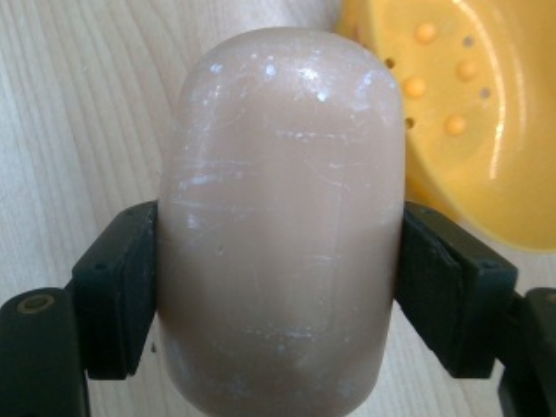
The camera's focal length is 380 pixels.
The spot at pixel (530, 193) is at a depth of 0.147 metres.
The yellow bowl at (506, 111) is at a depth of 0.167 metres.
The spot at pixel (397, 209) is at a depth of 0.086 metres.
